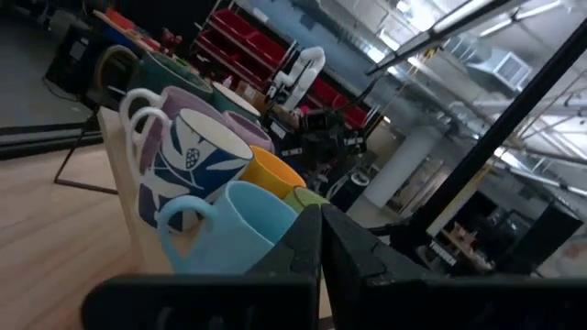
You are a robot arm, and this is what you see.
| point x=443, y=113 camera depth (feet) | 15.3 |
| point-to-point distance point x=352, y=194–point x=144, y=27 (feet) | 10.0 |
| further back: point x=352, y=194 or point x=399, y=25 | point x=399, y=25 |
